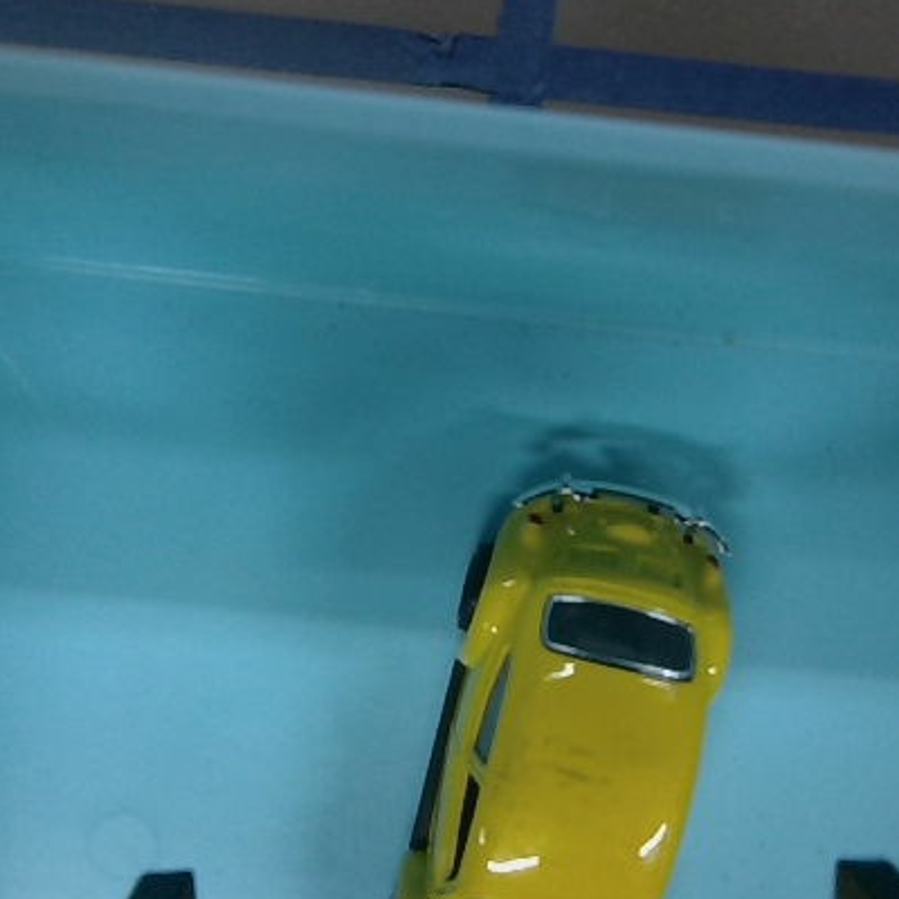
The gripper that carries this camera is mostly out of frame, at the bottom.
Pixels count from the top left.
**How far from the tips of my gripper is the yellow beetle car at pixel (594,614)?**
4.5 cm.

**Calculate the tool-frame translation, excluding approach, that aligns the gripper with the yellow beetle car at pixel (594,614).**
Right 1.5 cm, up 3.9 cm.

